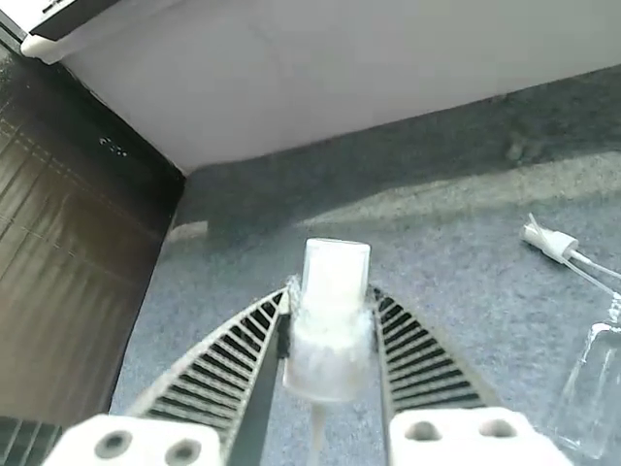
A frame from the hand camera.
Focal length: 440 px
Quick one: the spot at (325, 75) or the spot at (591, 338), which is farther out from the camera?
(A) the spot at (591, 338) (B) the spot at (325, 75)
B

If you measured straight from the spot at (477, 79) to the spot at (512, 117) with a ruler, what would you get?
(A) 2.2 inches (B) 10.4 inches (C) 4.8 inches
A

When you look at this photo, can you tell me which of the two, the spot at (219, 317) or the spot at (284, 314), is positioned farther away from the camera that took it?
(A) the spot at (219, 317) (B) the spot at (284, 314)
A

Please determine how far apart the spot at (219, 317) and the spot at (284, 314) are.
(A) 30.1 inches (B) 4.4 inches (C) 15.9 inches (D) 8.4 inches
C

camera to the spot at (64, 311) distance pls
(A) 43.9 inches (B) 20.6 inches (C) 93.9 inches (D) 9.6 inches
B

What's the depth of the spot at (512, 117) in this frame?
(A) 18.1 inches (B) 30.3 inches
A

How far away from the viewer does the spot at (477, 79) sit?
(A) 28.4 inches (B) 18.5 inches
B

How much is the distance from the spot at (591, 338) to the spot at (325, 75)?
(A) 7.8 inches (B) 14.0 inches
B

